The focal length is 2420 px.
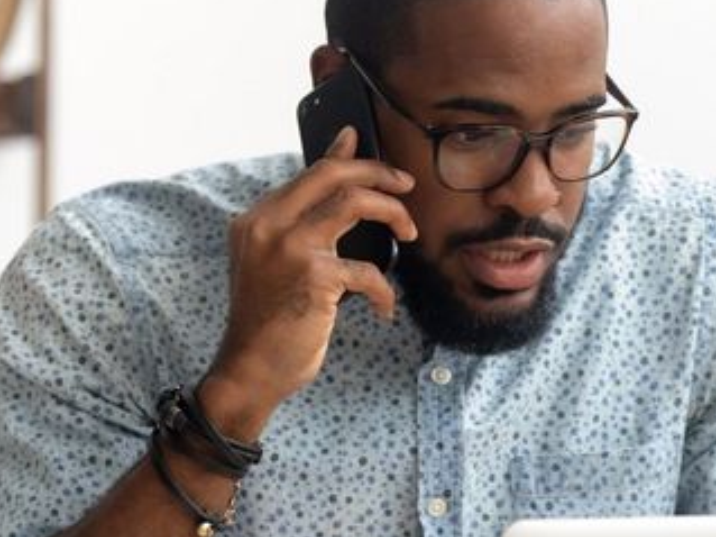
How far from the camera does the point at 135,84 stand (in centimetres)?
326

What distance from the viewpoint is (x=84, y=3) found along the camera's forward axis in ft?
10.7

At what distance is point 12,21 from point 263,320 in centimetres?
150

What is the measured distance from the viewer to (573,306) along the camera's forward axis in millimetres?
1925

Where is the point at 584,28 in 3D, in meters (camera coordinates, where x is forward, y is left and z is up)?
(1.72, -0.16, 0.17)

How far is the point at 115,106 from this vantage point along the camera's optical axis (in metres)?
3.26

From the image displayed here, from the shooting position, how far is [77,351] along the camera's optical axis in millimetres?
1835

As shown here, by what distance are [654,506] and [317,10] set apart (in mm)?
1510

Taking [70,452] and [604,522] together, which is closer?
[604,522]

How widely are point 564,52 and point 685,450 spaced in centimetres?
38

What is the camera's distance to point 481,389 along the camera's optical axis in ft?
6.16

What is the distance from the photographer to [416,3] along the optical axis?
1741 millimetres

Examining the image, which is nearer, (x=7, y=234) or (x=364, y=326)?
(x=364, y=326)

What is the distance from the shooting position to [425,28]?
173 cm

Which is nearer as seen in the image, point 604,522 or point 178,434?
point 604,522

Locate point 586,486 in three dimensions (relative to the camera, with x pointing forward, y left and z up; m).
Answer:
(1.87, -0.18, -0.17)

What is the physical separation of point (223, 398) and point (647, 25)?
1737mm

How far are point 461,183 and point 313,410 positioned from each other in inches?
10.1

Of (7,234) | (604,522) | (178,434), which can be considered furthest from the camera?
(7,234)

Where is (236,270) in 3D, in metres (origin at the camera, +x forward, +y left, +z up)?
(1.73, 0.09, 0.00)

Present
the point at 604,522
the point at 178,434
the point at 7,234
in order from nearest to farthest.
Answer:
the point at 604,522
the point at 178,434
the point at 7,234

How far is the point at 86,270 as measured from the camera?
6.16ft

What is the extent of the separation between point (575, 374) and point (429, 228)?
0.22 m
